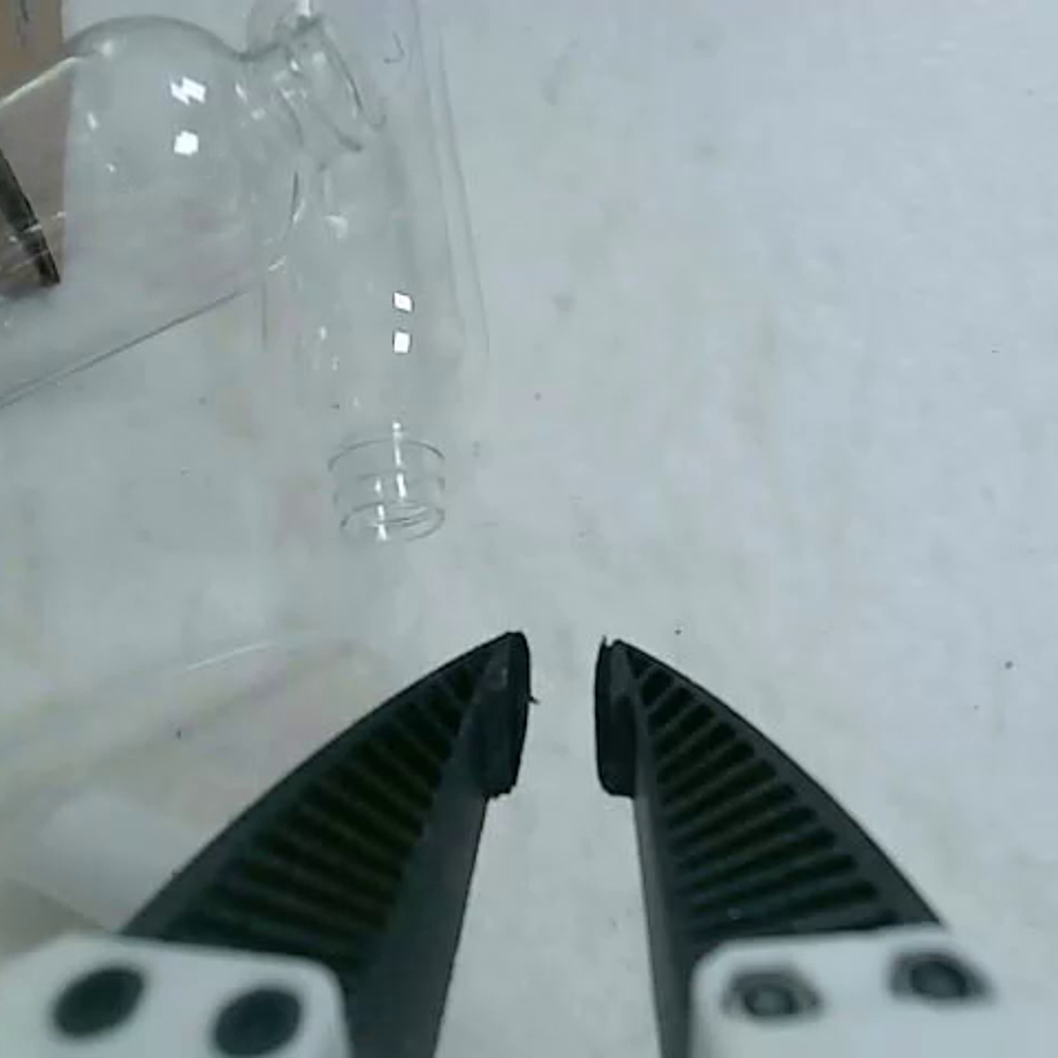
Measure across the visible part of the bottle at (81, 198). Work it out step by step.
Real size: about 5.4 cm
Edges: (27, 83), (146, 336)
Size in the image = sqrt((146 - 27)^2 + (336 - 83)^2) = 280 px
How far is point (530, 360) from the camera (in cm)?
21.5
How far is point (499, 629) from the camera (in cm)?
18.9
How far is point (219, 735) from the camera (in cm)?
17.4
